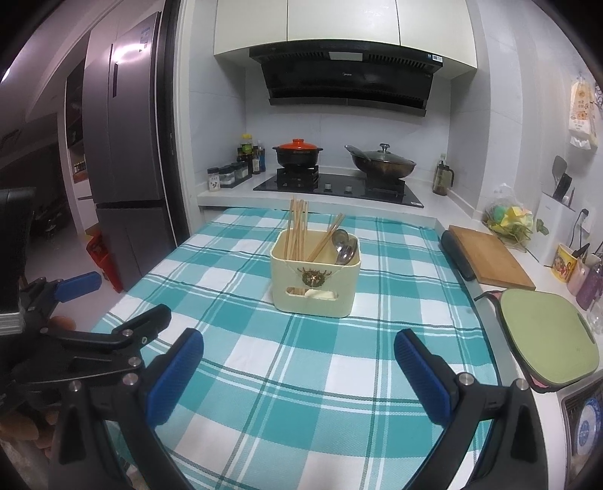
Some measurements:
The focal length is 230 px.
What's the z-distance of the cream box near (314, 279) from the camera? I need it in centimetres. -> 38.9 centimetres
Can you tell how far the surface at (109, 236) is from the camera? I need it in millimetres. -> 1234 millimetres
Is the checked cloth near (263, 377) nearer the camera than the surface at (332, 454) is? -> No
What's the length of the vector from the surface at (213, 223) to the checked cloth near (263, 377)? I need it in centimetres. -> 63.9 centimetres
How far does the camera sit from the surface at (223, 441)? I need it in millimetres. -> 228 millimetres
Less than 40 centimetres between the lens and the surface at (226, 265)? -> No
